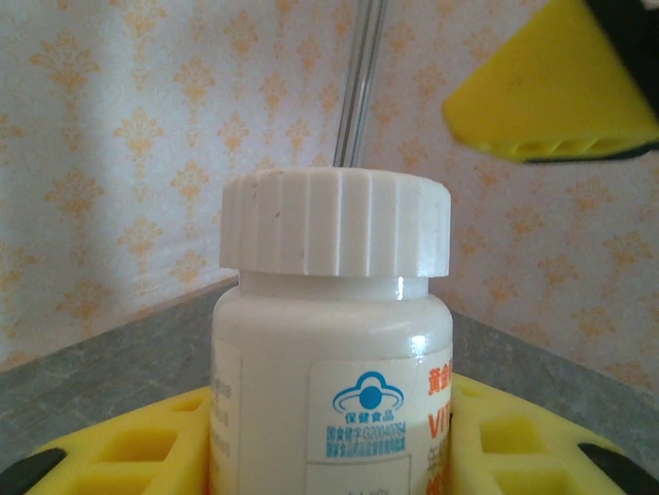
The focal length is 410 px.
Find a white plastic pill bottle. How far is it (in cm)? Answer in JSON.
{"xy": [333, 337], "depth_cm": 5.4}
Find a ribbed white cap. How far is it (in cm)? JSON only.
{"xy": [331, 222], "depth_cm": 5.5}
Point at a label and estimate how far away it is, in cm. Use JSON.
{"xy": [378, 413], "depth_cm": 5.5}
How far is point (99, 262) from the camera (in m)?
0.460
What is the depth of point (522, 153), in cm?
13.3
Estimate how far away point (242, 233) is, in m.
0.061
